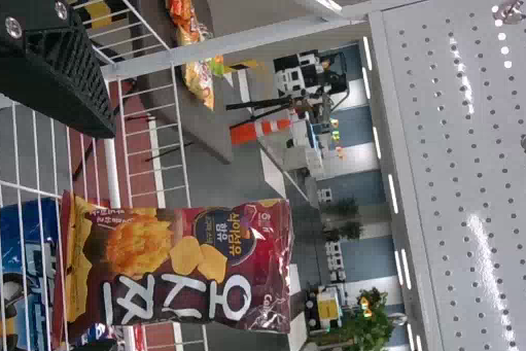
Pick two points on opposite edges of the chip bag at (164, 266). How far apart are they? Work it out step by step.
True size ≈ 23.6 cm
Edge pixels: (65, 266), (288, 266)
Size in the image = 288 − 65 = 223 px
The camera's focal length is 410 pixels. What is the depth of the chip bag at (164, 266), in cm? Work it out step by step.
Depth = focal length × true size ÷ size in the image = 410 × 23.6 ÷ 223 = 43.4 cm
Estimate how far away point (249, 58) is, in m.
2.465
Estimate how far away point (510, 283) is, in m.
0.412
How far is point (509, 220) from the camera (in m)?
0.417
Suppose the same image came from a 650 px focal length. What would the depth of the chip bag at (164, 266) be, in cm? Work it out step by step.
Depth = focal length × true size ÷ size in the image = 650 × 23.6 ÷ 223 = 68.8 cm
